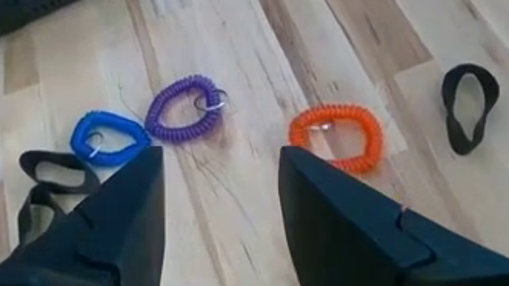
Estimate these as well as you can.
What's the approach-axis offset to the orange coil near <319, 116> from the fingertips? Close to 19.9 centimetres.
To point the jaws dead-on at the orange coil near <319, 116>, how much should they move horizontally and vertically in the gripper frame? Move 7.7 centimetres to the right and 8.0 centimetres down.
